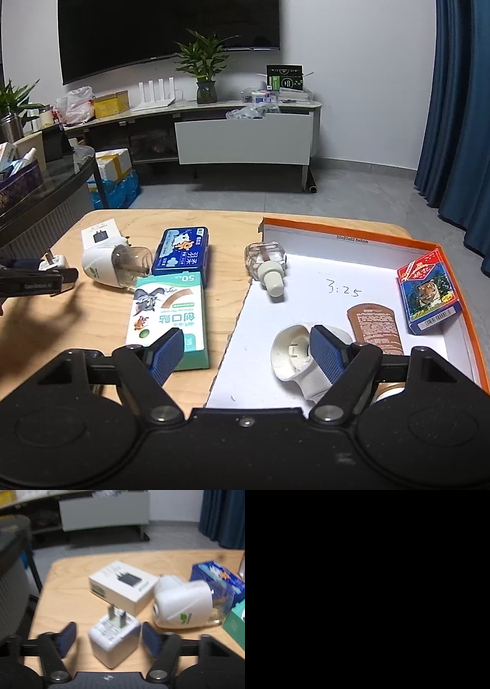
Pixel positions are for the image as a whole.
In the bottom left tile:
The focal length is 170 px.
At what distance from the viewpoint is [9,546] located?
23.4 cm

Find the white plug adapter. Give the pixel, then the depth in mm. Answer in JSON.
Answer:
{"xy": [113, 640], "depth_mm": 116}

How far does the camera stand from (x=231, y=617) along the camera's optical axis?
0.162 metres

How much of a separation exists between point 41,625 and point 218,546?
159.5cm

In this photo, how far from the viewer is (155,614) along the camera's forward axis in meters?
0.169

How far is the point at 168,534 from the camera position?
1.460m

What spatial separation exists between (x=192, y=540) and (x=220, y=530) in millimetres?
321

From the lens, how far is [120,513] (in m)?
1.040

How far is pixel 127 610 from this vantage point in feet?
0.646

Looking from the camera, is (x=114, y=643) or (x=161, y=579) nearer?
(x=114, y=643)

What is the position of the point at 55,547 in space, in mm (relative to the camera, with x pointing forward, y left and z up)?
(1239, 534, 343)

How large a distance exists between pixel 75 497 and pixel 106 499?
0.234m

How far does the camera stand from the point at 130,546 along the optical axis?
123.3 cm

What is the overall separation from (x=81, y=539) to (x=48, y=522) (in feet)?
1.064

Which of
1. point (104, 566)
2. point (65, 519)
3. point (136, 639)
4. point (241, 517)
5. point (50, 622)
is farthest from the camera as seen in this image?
point (241, 517)

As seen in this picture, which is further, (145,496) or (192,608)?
(145,496)

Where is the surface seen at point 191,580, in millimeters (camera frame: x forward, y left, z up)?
(239, -105, 13)

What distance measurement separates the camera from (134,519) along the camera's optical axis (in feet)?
3.553
